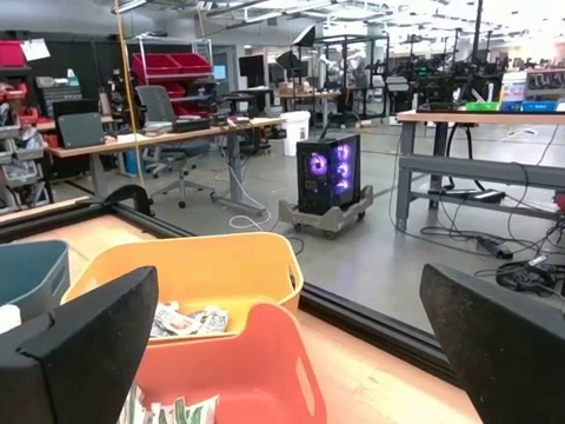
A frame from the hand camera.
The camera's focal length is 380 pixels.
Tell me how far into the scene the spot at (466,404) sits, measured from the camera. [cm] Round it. 30 cm
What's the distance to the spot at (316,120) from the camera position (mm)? 4438 mm
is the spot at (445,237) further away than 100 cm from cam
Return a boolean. true
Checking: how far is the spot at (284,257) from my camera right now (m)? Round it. 0.42 m
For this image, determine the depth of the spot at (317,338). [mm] 380 mm
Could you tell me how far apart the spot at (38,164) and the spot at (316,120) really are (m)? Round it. 3.09 m
